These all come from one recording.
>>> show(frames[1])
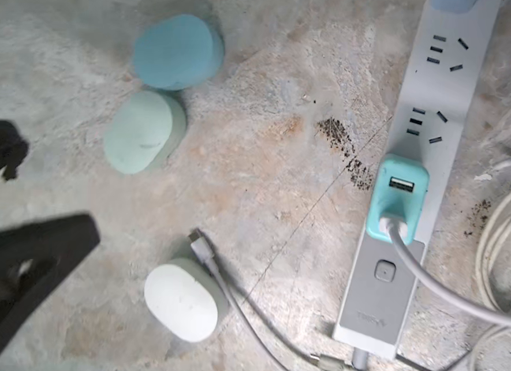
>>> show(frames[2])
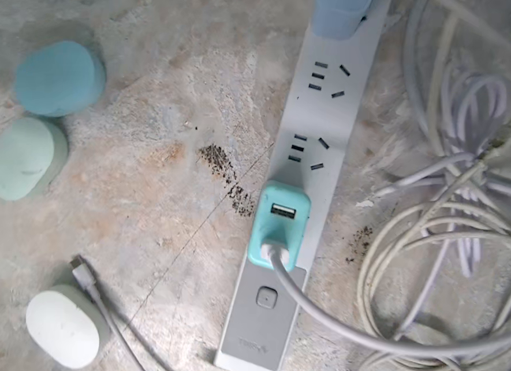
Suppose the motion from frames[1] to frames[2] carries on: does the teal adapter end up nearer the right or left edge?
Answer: left
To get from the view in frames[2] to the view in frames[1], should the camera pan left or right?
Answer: left
